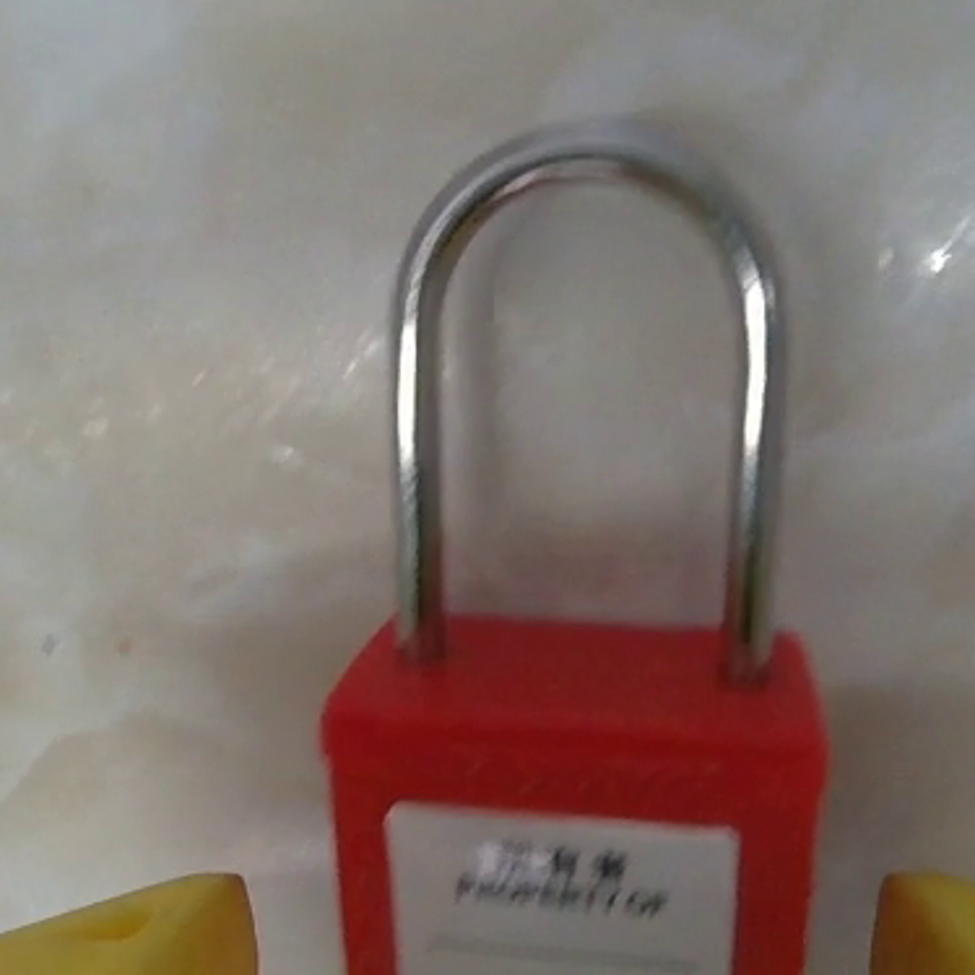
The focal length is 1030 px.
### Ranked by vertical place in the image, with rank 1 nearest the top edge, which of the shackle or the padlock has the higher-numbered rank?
the padlock

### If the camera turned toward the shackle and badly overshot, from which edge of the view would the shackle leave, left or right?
left

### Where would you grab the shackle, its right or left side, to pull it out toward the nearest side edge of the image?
right

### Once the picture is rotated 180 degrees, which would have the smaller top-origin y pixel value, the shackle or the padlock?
the padlock

